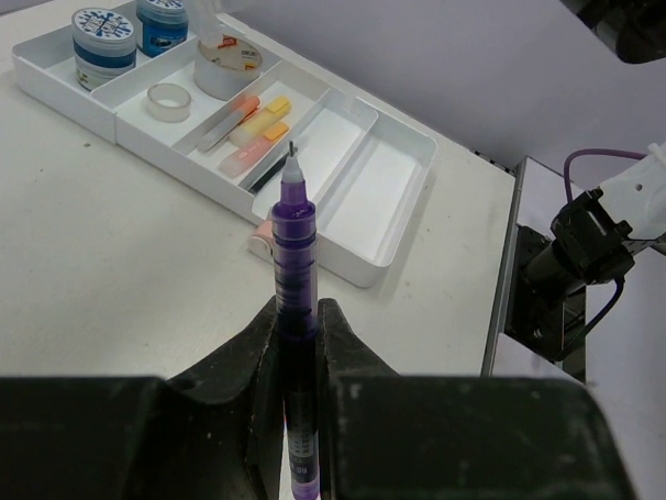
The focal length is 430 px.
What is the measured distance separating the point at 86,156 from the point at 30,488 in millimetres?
487

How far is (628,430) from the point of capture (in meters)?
0.478

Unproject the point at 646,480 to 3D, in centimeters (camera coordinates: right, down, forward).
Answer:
(32.4, 23.8, 44.6)

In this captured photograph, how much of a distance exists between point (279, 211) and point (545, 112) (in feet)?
2.416

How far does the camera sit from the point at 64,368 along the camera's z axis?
31.6 centimetres

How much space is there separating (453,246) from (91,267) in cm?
41.2

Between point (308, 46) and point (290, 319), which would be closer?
point (290, 319)

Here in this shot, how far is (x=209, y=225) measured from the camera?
44.2cm

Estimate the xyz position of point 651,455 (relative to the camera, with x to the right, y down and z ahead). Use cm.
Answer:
(34.5, 22.3, 46.9)

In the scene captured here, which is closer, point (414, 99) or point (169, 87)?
point (169, 87)

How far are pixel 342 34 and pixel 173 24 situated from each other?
0.973 ft

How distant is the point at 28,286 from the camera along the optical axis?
342 millimetres

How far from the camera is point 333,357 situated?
3.56 inches

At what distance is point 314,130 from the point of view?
0.594 metres

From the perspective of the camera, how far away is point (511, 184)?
70.3cm

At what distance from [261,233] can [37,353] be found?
0.210 m

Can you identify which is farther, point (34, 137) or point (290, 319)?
point (34, 137)

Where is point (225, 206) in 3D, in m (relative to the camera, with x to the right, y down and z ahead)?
(-0.115, -0.047, 0.460)

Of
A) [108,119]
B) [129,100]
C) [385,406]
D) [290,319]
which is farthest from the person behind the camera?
[129,100]

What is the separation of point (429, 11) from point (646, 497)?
2.217 feet

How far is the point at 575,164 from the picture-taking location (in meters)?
0.739

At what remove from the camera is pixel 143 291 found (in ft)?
1.230

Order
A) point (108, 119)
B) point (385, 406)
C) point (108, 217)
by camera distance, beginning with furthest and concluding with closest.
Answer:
1. point (108, 119)
2. point (108, 217)
3. point (385, 406)
